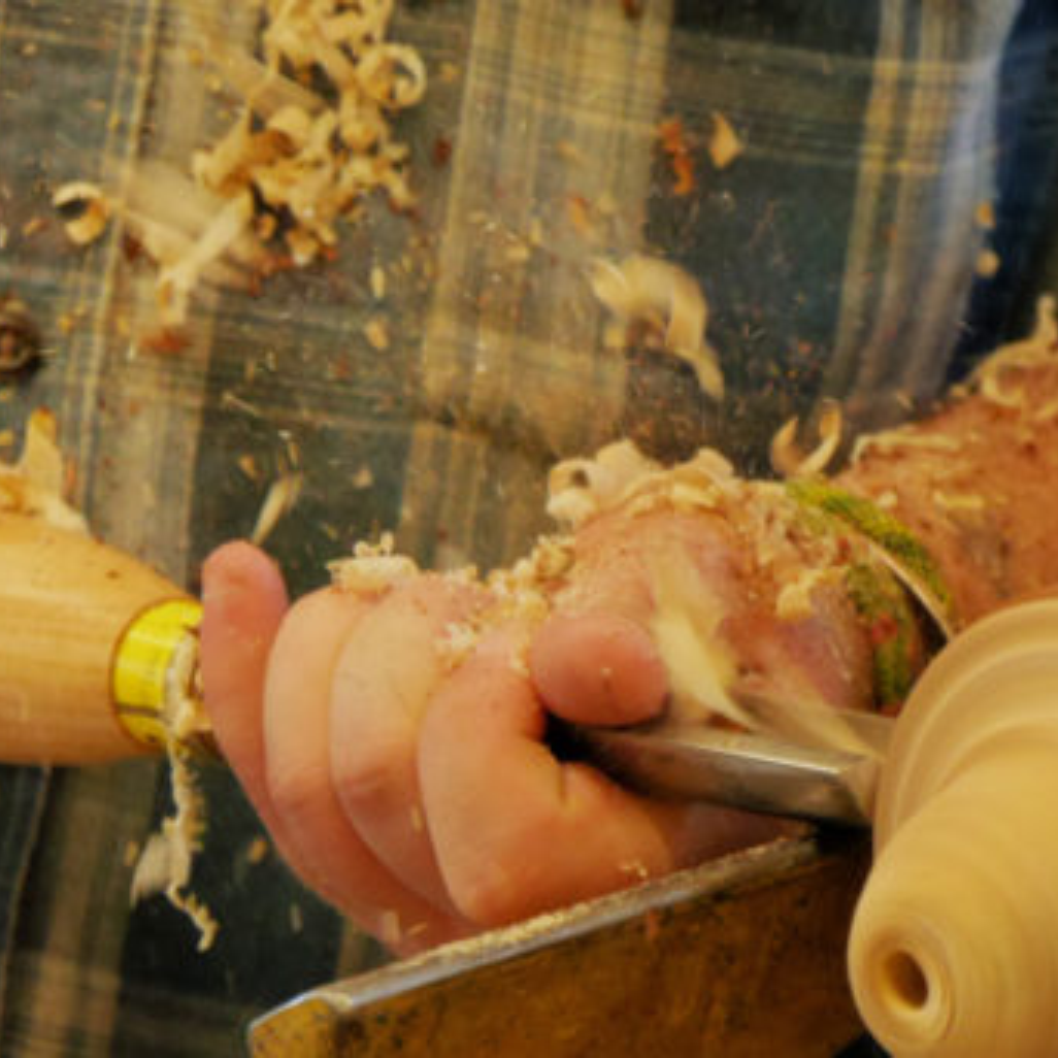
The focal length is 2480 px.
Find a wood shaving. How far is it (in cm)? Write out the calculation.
Pixel: (184, 808)
Edge pixels: (184, 641), (196, 948)
Apparent span = sqrt((196 - 184)**2 + (948 - 641)**2) = 307 px
Real span ~ 6.0 cm
Depth = focal length * real span / apparent span = 2480 * 6.0 / 307 = 48.5 cm
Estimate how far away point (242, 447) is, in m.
0.48
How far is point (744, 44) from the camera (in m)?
0.45
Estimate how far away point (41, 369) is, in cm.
48.3
